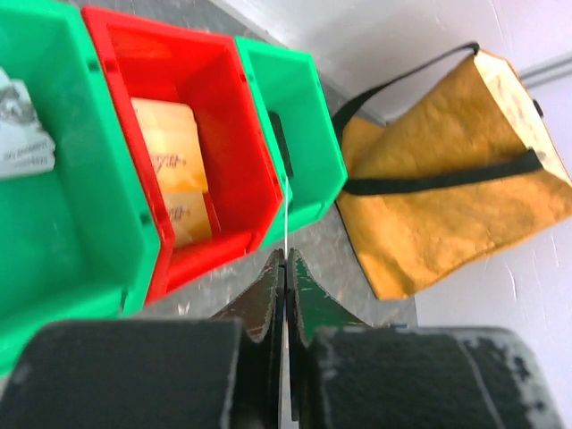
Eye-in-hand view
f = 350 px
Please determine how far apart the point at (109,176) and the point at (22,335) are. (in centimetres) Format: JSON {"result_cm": 9.2}
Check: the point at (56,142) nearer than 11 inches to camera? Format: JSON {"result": true}
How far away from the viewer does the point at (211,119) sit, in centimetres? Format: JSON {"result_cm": 31.4}
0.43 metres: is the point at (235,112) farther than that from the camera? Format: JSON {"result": false}
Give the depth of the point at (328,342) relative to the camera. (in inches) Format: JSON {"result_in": 1.3}
